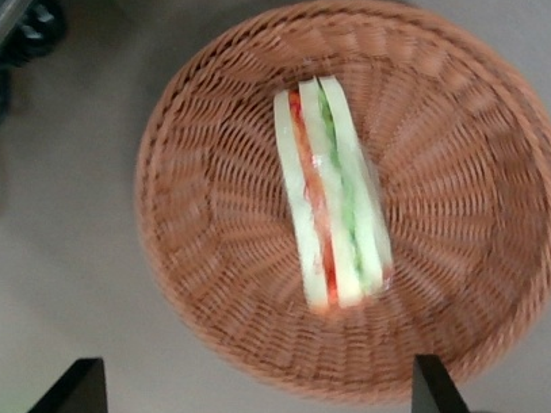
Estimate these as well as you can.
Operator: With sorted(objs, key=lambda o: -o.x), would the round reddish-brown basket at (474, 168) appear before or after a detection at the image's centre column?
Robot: Before.
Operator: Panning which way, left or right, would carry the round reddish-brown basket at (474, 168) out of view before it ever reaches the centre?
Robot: Left.
